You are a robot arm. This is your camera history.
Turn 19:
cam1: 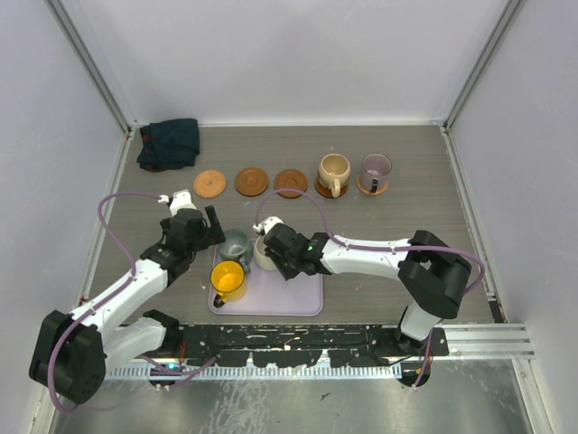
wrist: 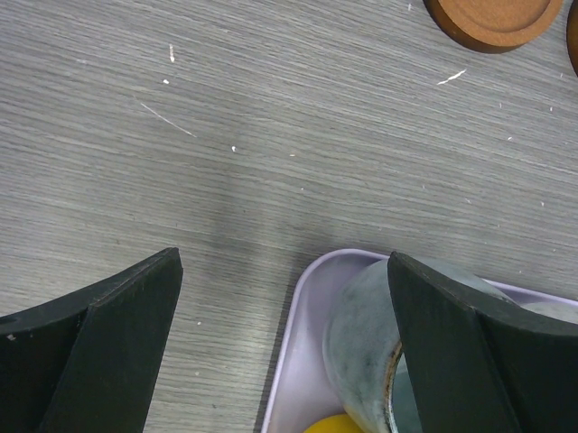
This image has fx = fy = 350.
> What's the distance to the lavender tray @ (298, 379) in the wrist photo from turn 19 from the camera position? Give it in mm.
219mm
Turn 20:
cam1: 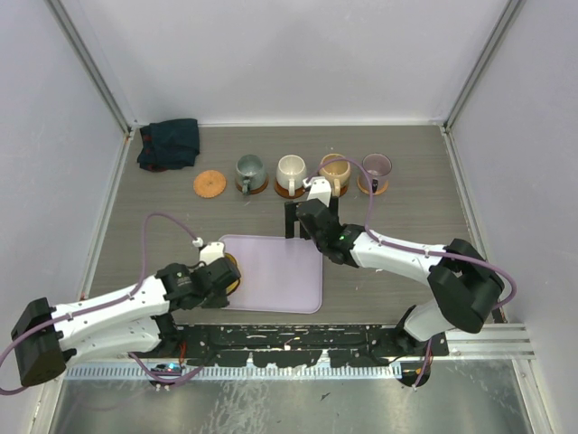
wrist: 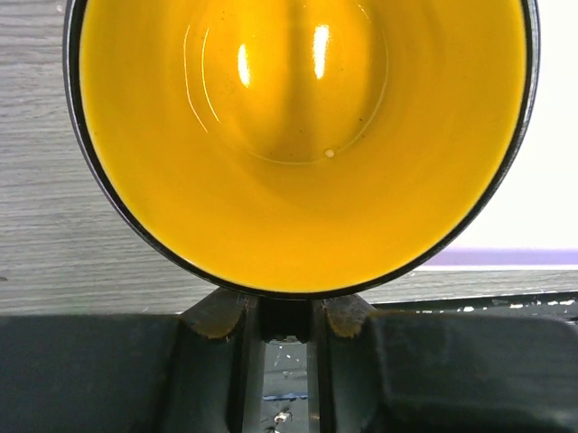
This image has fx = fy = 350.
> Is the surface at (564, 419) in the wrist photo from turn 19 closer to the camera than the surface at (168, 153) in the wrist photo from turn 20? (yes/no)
yes
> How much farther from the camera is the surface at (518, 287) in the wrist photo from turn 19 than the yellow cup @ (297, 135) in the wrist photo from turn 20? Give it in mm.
109mm
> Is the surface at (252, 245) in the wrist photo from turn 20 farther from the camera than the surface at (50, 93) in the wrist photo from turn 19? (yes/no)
no
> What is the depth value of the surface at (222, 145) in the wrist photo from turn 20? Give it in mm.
132mm
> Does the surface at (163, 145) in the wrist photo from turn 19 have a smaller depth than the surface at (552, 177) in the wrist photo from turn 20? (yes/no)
no
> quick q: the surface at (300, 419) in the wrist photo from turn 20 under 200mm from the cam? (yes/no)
no
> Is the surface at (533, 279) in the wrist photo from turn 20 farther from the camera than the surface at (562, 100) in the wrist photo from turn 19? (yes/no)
no
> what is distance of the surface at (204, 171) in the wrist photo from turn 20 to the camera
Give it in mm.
114mm
